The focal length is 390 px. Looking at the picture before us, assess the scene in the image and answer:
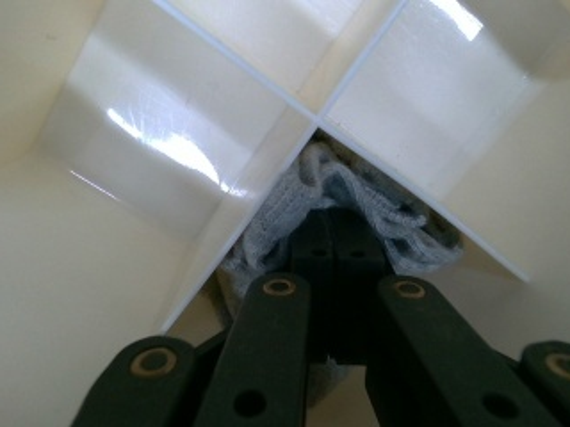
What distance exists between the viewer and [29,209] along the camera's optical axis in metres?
0.10

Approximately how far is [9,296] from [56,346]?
0.048 feet

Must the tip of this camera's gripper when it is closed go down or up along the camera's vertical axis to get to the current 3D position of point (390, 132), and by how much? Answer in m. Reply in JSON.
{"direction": "up", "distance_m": 0.031}

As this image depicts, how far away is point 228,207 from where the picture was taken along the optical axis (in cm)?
11.4

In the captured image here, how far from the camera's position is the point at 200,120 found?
11.4 cm

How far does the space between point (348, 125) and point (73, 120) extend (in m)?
0.08

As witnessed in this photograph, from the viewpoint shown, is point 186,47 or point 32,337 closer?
point 32,337

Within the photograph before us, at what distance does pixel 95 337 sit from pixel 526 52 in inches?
5.32

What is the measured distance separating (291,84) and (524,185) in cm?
6.9

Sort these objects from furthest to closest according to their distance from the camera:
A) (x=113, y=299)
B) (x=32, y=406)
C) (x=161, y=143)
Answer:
(x=161, y=143), (x=113, y=299), (x=32, y=406)

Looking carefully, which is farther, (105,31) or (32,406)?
(105,31)

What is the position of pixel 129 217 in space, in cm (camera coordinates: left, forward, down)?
(4.8, 12.1, 0.1)

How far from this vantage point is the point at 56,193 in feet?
0.36

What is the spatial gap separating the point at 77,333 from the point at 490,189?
112 millimetres

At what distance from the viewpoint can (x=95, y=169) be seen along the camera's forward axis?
11.9 centimetres

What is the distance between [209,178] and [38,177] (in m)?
0.05

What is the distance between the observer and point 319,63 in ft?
0.35

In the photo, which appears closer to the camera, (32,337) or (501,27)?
(32,337)

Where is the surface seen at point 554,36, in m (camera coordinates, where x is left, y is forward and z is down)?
(-0.076, 0.107, -0.050)

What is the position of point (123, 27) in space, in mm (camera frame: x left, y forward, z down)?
(44, 104, -50)

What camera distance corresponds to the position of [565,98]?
104mm

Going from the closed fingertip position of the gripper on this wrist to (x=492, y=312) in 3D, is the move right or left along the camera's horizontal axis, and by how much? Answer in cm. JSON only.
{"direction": "right", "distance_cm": 4.0}

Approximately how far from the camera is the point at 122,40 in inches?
4.16

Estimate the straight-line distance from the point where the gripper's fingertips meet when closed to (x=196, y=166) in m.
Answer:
0.04

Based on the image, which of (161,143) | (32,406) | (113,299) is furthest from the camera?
(161,143)

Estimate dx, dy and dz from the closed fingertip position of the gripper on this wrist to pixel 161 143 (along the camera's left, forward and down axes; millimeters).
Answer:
(47, 4, -28)

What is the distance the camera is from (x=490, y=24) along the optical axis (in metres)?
0.11
